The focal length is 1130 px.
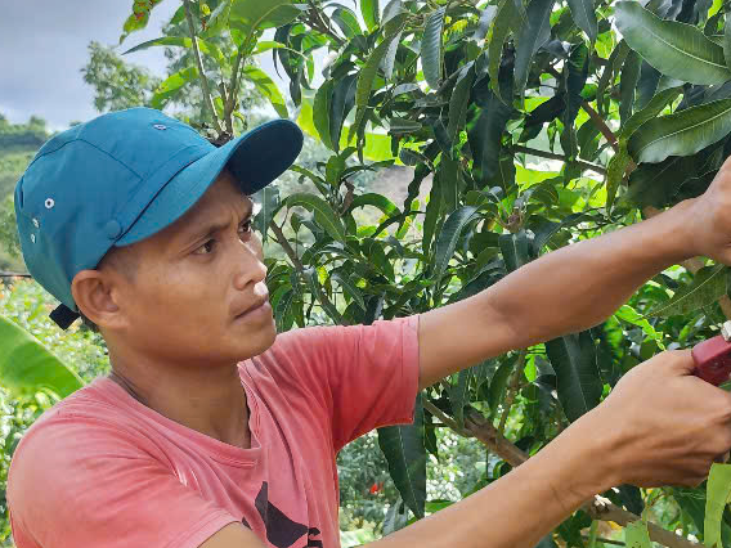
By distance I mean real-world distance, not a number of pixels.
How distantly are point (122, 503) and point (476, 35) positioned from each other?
2.29 feet

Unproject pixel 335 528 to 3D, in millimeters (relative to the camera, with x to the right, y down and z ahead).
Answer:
(-36, 307, 1355)

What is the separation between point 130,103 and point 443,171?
45.1ft

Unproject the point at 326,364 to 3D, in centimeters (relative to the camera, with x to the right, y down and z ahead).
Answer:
(-5, 11, 138)

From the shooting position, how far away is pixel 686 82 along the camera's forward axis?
0.93 metres

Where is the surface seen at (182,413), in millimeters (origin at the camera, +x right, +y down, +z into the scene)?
(-192, 147, 1193)

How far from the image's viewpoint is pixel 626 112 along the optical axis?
1226 mm

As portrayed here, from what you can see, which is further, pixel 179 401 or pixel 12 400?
pixel 12 400

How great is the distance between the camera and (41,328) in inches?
255

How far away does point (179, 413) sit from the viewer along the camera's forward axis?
1192mm

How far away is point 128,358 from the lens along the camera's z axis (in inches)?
47.0

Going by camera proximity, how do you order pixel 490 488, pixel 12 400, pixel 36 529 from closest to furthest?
pixel 490 488 → pixel 36 529 → pixel 12 400

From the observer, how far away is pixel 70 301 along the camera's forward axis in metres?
1.20

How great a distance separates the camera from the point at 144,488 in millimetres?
937

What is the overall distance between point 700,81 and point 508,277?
0.39m

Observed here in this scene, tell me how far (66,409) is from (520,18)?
595 millimetres

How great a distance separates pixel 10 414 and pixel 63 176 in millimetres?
3237

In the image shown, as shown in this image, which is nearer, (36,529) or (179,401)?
(36,529)

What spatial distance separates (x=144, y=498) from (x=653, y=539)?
2.68 ft

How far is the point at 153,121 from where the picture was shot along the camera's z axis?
1151 millimetres

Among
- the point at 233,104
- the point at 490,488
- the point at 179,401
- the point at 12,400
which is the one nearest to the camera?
the point at 490,488

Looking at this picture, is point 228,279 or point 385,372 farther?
point 385,372

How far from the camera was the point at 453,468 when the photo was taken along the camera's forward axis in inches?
299
